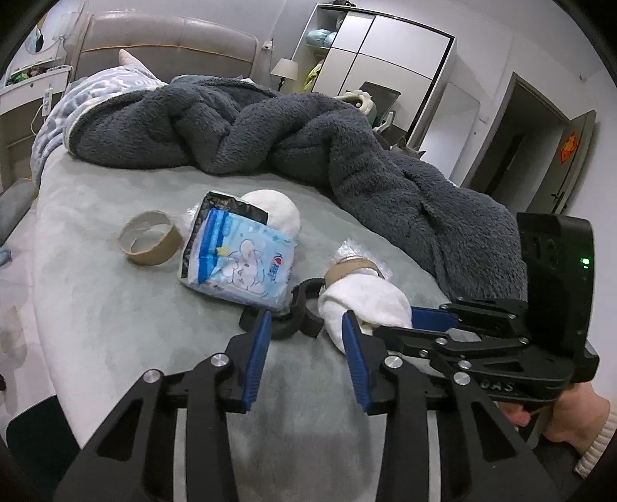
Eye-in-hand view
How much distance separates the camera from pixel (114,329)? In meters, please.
0.115
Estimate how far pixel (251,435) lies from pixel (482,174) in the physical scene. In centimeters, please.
424.5
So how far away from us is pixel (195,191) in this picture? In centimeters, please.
27.0
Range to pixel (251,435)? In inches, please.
4.0
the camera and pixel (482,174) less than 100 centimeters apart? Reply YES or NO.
NO
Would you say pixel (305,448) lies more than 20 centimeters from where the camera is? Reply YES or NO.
NO
